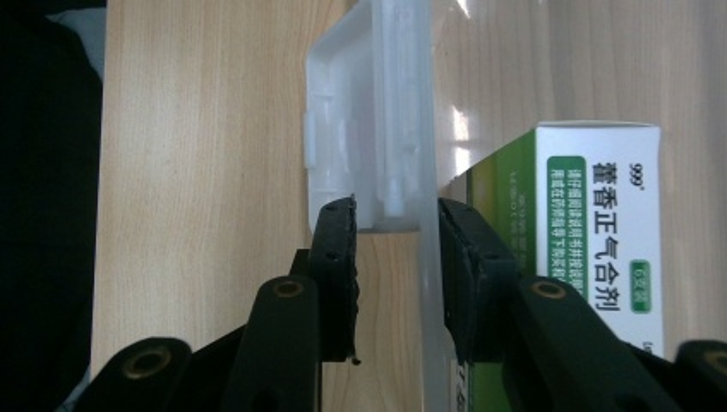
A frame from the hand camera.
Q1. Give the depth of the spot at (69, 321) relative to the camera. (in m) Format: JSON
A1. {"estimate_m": 0.241}

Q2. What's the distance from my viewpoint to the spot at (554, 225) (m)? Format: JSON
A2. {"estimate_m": 0.085}

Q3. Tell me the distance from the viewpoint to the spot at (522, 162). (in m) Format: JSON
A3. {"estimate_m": 0.094}

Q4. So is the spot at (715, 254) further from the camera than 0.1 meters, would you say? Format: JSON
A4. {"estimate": true}

